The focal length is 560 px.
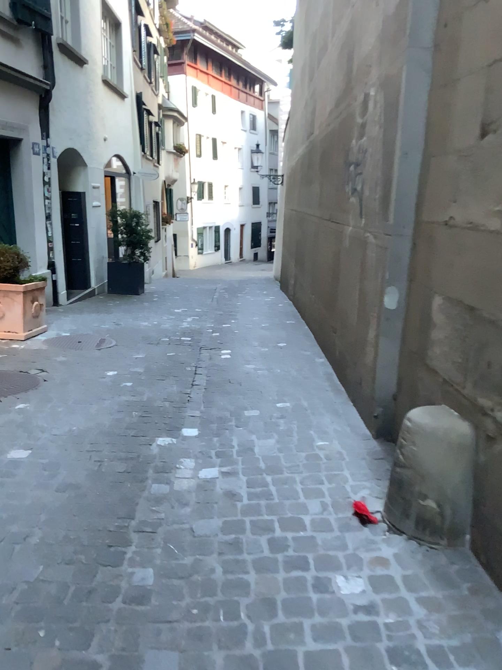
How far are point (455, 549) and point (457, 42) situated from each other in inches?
80.1

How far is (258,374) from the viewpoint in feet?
15.0

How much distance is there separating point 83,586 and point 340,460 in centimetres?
143

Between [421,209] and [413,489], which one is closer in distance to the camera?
[413,489]

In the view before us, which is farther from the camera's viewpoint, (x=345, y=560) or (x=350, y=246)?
(x=350, y=246)

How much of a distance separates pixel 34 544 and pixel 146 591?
0.53 meters

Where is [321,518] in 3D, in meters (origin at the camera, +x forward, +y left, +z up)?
(2.32, -0.30, -0.80)

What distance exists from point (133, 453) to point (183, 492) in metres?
0.52

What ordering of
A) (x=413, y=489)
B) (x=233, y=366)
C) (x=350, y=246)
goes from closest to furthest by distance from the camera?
1. (x=413, y=489)
2. (x=350, y=246)
3. (x=233, y=366)

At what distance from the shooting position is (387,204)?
298 cm

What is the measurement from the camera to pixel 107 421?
3416mm

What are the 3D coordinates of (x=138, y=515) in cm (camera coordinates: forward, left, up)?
(235, 47, -79)

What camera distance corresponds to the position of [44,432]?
320 cm

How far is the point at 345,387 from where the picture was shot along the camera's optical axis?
4039 millimetres

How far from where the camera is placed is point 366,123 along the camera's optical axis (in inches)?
133

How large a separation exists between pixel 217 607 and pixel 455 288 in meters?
1.52

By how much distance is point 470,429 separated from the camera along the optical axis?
216 cm

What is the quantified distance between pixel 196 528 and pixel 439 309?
139 centimetres

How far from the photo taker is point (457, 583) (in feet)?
6.28

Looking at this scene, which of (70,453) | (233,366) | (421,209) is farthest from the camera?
(233,366)

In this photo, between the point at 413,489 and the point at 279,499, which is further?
the point at 279,499

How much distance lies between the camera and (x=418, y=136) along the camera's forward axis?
2748 mm

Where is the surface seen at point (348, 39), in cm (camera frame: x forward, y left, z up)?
(436, -77, 226)
